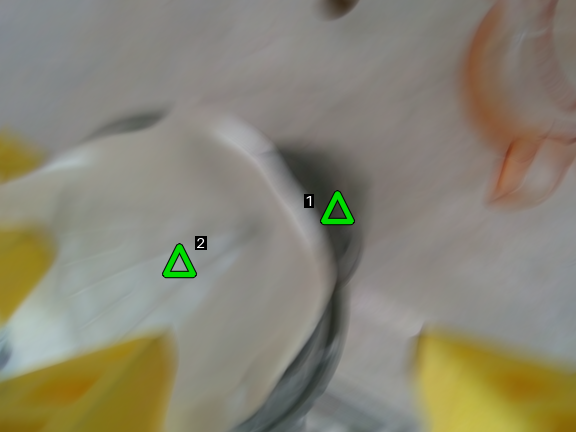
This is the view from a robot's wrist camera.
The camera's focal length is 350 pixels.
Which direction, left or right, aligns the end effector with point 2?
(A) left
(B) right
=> A
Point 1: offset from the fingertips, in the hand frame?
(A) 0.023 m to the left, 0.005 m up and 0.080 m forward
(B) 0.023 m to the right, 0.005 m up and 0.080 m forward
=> B
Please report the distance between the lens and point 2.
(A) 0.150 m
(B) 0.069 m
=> A
